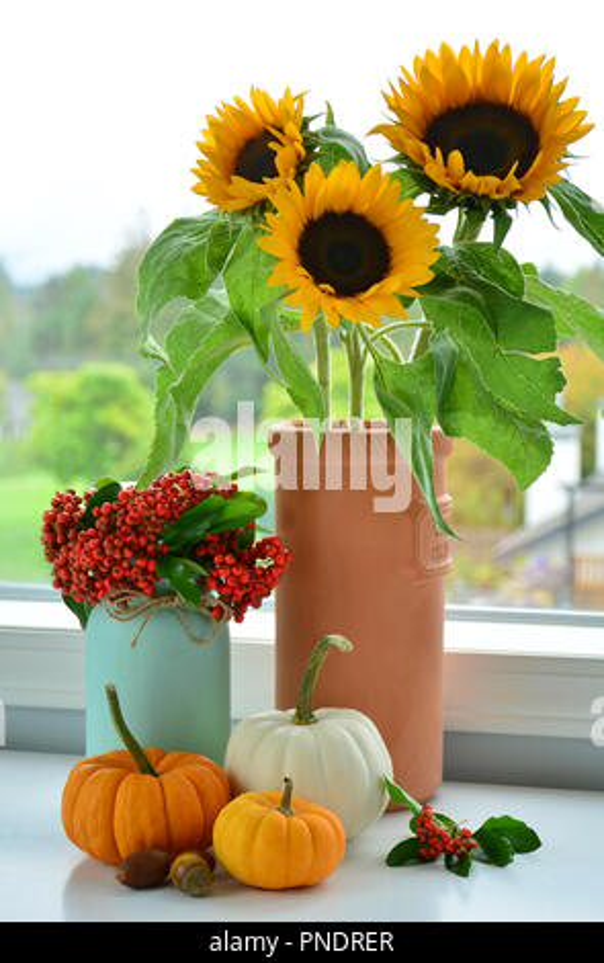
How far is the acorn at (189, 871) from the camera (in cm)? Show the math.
Endpoints: (169, 874), (214, 874)
Real size: about 3.3 cm
Size in the image = 214 - 169 = 45 px
Focal length: about 1160 px
Depth = focal length * real size / size in the image = 1160 * 3.3 / 45 = 85.1 cm
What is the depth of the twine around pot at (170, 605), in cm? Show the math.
Endpoints: (104, 611), (229, 611)
Real size: about 10.2 cm
Size in the image = 229 - 104 = 125 px
Depth = focal length * real size / size in the image = 1160 * 10.2 / 125 = 94.7 cm
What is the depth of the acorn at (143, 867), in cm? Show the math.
Endpoints: (116, 871), (169, 871)
Real size: about 3.9 cm
Size in the image = 169 - 116 = 53 px
Depth = focal length * real size / size in the image = 1160 * 3.9 / 53 = 85.4 cm
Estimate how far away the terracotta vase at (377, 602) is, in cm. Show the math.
Endpoints: (389, 431), (396, 781)
Real size: about 30.0 cm
Size in the image = sqrt((396 - 389)^2 + (781 - 431)^2) = 350 px
Depth = focal length * real size / size in the image = 1160 * 30.0 / 350 = 99.4 cm
